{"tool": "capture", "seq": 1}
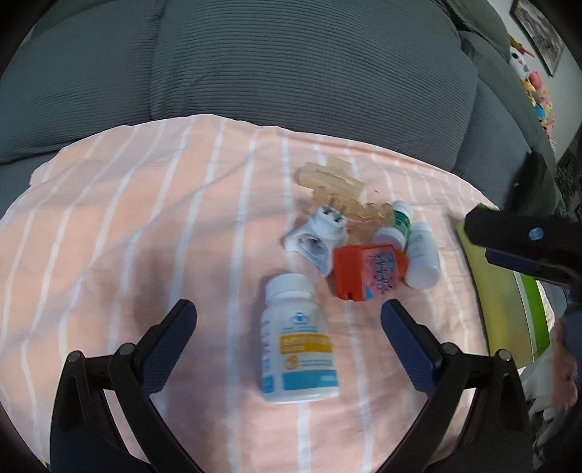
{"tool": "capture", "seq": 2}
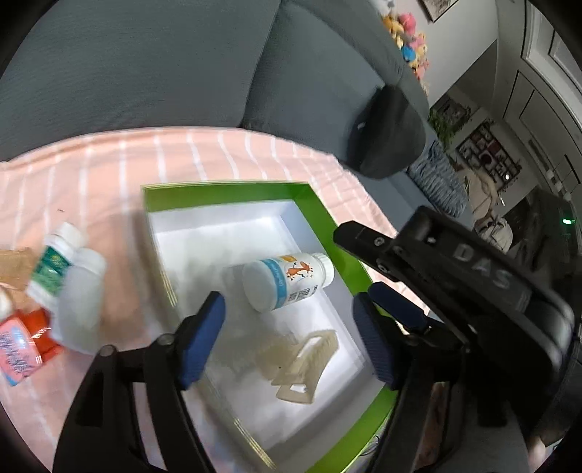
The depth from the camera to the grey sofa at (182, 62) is 19.9 cm.
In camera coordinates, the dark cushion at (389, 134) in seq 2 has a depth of 51.5 cm.
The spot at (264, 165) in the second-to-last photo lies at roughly 29.6 cm from the camera.
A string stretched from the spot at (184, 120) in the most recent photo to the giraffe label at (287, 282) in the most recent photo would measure 27.6 cm.
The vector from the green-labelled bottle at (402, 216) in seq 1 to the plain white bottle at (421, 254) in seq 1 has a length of 5.6 cm.
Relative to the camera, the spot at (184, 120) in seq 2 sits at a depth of 27.3 cm.
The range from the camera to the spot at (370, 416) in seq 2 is 14.7 cm.
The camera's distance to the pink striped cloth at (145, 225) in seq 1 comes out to 19.2 cm.
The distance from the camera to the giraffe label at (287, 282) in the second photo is 19.5 cm.
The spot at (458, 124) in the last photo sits 278.0 cm from the camera.
